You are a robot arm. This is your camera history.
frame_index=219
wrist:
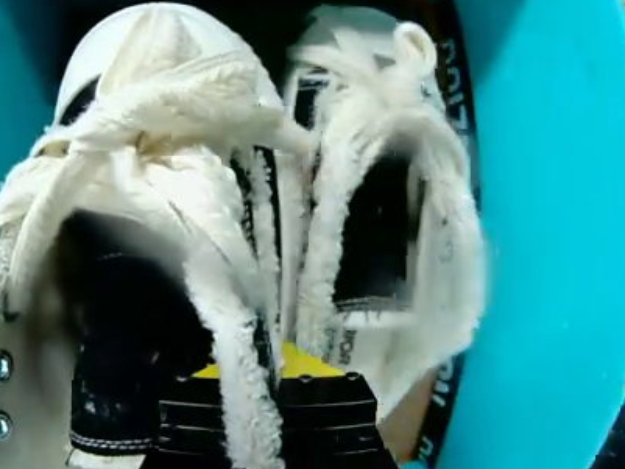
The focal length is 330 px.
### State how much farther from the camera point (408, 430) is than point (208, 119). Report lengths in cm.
Approximately 14.6cm.

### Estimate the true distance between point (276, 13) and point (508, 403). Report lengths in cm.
Approximately 28.6cm.

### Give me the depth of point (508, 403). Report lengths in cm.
Approximately 15.8cm.

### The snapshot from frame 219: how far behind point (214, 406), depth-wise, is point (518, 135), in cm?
Approximately 8.0cm.

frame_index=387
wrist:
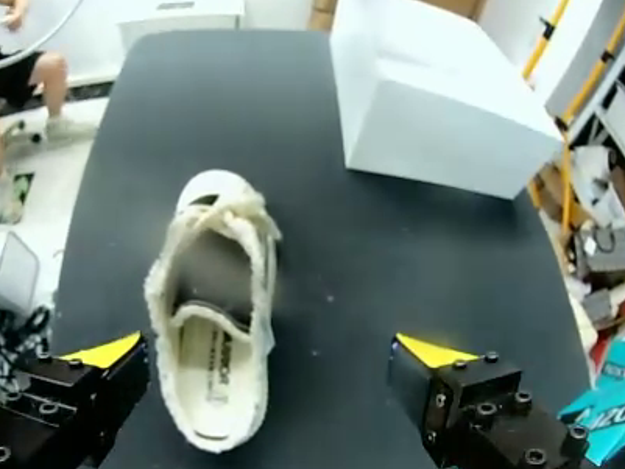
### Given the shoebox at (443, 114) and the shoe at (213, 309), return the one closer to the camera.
The shoe.

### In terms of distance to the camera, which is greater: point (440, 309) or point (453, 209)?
Point (453, 209).

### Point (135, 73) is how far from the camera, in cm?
Approximately 46.1cm.

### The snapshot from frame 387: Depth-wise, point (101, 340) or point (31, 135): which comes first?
Point (101, 340).

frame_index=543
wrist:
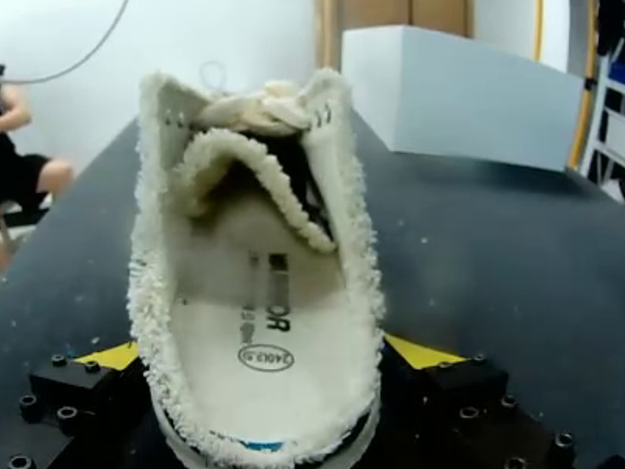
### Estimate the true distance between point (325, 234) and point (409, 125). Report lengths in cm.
Approximately 25.4cm.

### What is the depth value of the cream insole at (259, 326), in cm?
Approximately 11.1cm.

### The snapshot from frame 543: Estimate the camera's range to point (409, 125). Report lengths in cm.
Approximately 34.3cm.

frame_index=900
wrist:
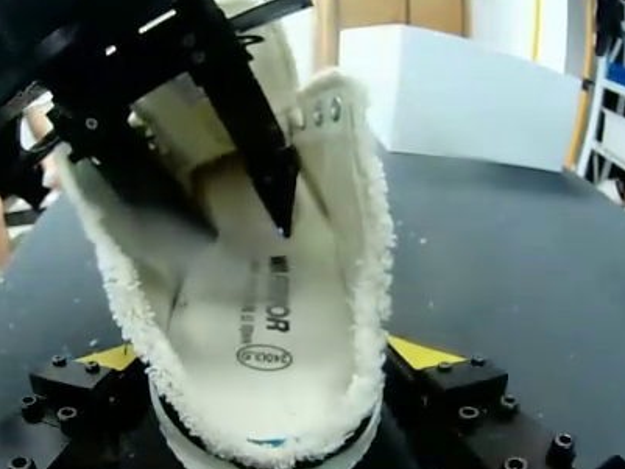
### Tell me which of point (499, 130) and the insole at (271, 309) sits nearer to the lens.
The insole at (271, 309).

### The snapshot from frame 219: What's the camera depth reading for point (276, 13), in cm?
Approximately 17.9cm.

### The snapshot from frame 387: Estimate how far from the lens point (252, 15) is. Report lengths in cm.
Approximately 124.4cm.

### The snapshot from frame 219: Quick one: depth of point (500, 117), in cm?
Approximately 16.3cm.

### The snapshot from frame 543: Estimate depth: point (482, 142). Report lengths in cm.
Approximately 35.6cm.

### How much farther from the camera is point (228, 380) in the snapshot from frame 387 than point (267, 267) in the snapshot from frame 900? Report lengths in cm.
10.7cm.

